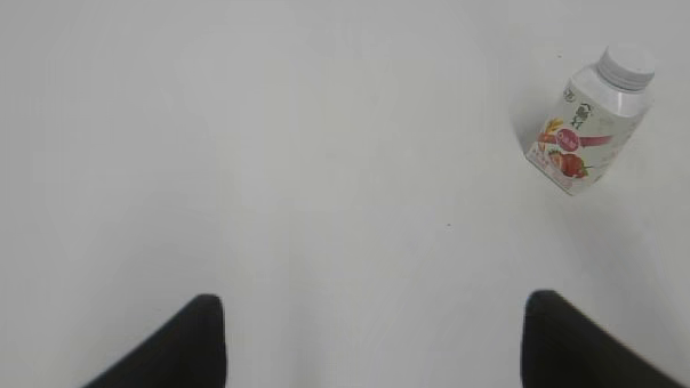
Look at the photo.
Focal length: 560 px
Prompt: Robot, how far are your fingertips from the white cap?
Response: 36.6cm.

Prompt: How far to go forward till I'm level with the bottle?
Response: Around 31.6cm forward.

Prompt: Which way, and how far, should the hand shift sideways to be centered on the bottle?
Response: My estimate is 17.7cm to the right.

